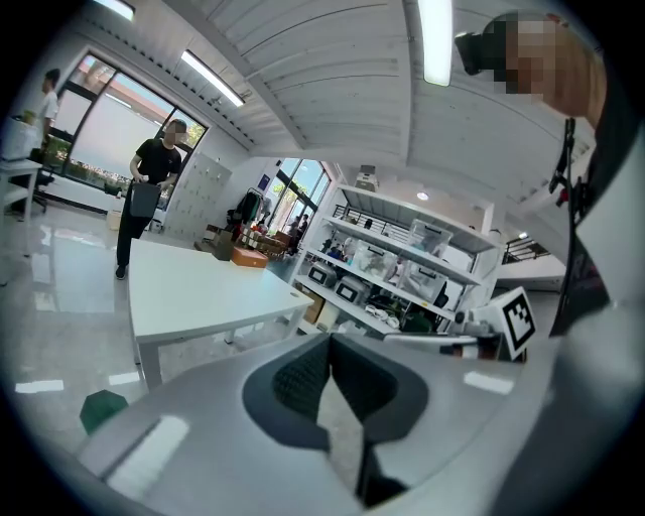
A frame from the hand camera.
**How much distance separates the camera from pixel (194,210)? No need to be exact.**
Pixel (194,210) appears at a camera distance of 2.5 meters.

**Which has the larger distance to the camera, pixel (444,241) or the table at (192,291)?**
Of pixel (444,241) and the table at (192,291), the one farther from the camera is pixel (444,241).

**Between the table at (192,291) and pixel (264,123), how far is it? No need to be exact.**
The distance from pixel (264,123) to the table at (192,291) is 3.5 meters.

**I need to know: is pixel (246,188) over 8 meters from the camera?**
No

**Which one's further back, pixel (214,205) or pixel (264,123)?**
Between pixel (214,205) and pixel (264,123), the more distant from the lens is pixel (214,205).

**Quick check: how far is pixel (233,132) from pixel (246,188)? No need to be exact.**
The vector from pixel (233,132) to pixel (246,188) has a length of 1.5 meters.

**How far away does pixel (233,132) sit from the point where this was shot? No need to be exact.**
Relative to the camera, pixel (233,132) sits at a depth of 2.6 meters.

